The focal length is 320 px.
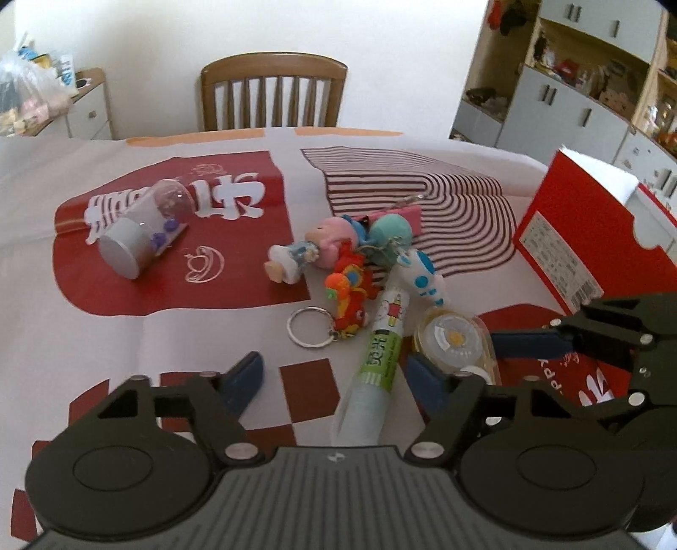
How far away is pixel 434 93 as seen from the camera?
1.001 meters

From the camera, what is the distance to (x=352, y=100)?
956mm

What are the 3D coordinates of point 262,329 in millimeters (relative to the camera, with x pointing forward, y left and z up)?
(175, 41, -27)

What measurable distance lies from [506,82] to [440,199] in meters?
2.843

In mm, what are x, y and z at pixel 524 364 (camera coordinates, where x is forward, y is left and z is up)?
(176, -124, -54)

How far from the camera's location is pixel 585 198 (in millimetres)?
187

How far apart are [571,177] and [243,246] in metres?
0.266

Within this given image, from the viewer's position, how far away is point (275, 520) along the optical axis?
4.0 cm

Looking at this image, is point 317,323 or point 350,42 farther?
point 350,42

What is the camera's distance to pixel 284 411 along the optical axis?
146mm

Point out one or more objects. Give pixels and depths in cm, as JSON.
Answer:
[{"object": "tabletop", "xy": [191, 334], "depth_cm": 16.1}, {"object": "glue stick", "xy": [372, 364], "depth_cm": 15.5}, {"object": "red box", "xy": [588, 237], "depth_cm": 19.1}]

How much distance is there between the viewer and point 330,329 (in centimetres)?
18.1

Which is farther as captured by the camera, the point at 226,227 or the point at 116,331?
the point at 226,227

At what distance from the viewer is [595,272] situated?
189 millimetres

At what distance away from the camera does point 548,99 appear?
5.116ft

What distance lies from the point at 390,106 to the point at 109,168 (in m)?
0.999

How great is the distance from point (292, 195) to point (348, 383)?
16.5 centimetres

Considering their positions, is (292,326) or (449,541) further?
(292,326)
